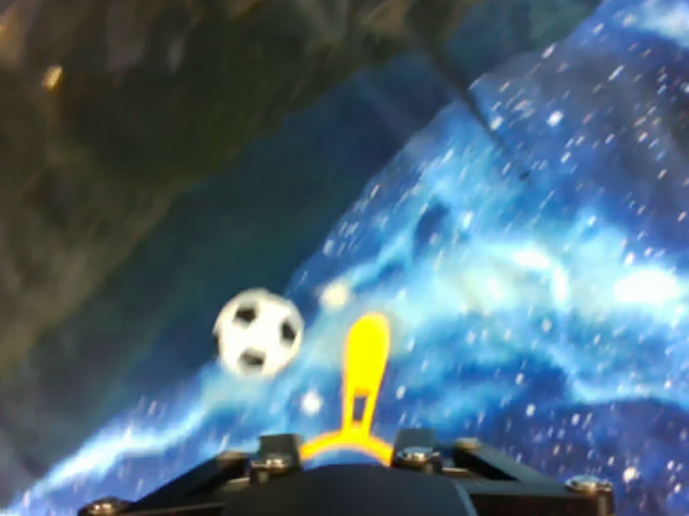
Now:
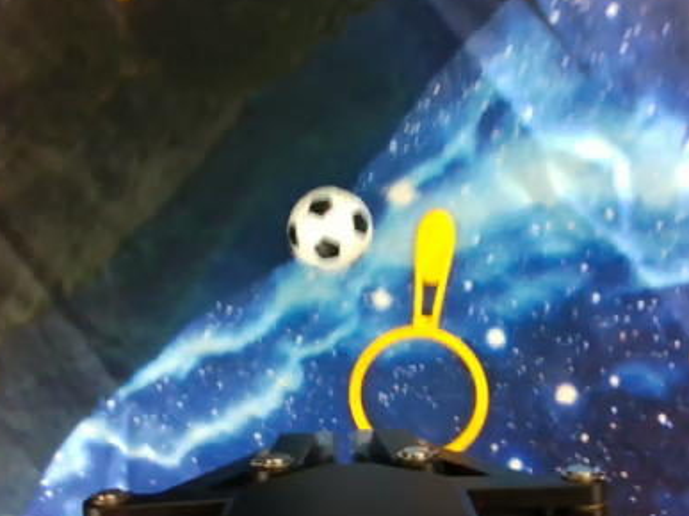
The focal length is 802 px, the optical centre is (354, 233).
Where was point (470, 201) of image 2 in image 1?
[406, 307]
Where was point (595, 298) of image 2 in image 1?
[530, 410]
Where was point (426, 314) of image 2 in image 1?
[356, 420]
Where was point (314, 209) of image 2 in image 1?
[240, 315]
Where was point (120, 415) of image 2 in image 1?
[35, 511]
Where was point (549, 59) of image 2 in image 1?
[489, 165]
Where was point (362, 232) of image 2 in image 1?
[290, 339]
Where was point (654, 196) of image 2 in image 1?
[591, 309]
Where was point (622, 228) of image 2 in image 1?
[558, 340]
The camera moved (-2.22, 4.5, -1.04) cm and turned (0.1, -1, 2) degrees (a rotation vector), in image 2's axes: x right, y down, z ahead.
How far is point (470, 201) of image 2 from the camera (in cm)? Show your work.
Same point in image 1: (406, 307)
Lens distortion: small
Without the rotation = (406, 307) rotated by (-0.1, 1, -2) degrees = (423, 306)
Disparity in y = 306 - 201 = 105 px
Pixels from centre = 306 - 233 = 73 px
Depth = (focal length · move down - pixels from centre · move ahead) / disparity = (802 · 4.5 - 73 · (-1.04)) / 105 = (3609 - (-75.92)) / 105 = 3684.92 / 105 = 35.1 cm
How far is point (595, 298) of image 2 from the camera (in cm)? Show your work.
Same point in image 1: (530, 410)
Lens distortion: small
Without the rotation = (530, 410) rotated by (-0.1, 1, -2) degrees = (551, 406)
Disparity in y = 406 - 298 = 108 px
Pixels from centre = 406 - 233 = 173 px
Depth = (focal length · move down - pixels from centre · move ahead) / disparity = (802 · 4.5 - 173 · (-1.04)) / 108 = (3609 - (-179.92)) / 108 = 3788.92 / 108 = 35.1 cm
